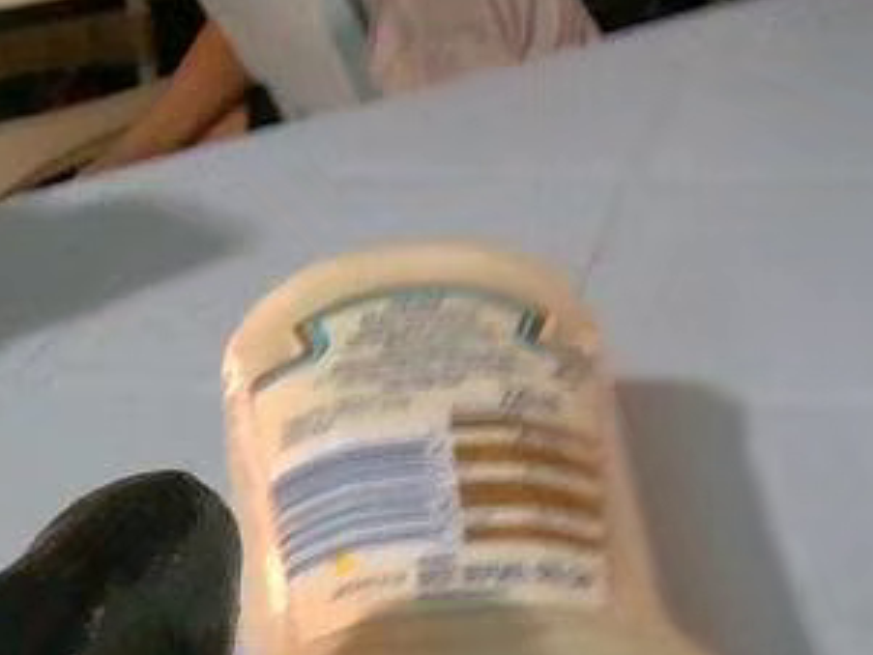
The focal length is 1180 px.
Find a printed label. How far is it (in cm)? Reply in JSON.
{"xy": [427, 424], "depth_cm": 15.4}
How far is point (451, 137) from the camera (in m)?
0.348
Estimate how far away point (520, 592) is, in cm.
13.5
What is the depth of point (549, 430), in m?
0.160
